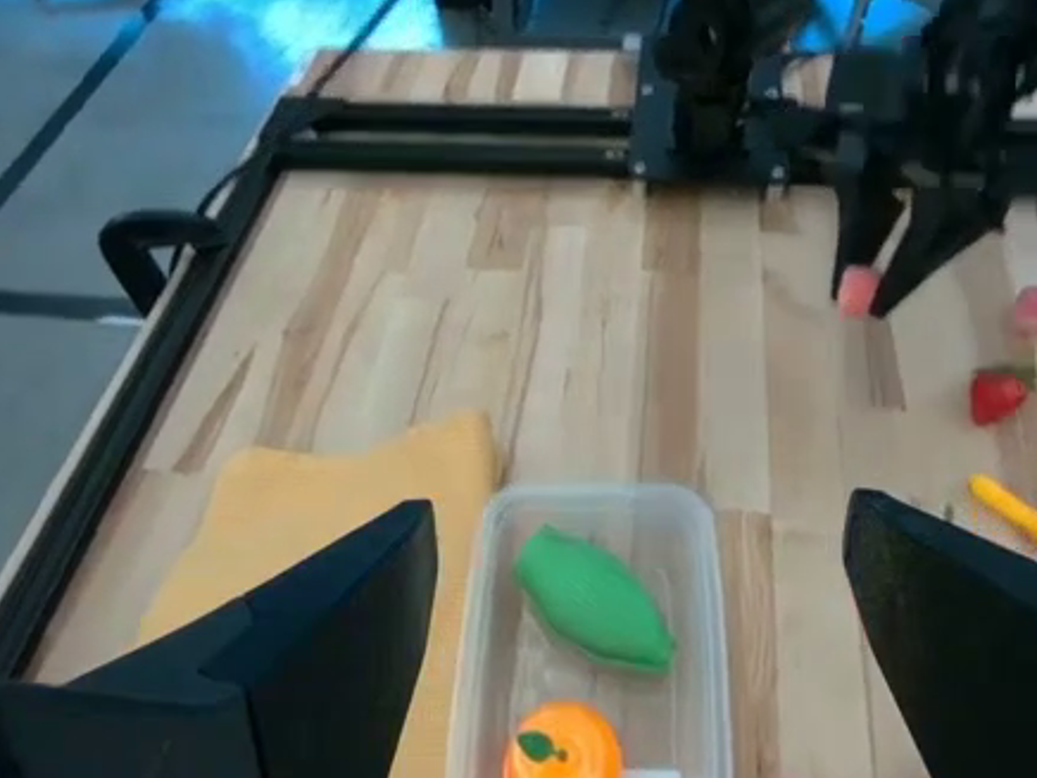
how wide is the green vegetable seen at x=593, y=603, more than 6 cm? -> no
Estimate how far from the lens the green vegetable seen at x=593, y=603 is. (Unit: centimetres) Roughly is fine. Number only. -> 38
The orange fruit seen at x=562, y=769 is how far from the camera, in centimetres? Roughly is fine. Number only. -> 33
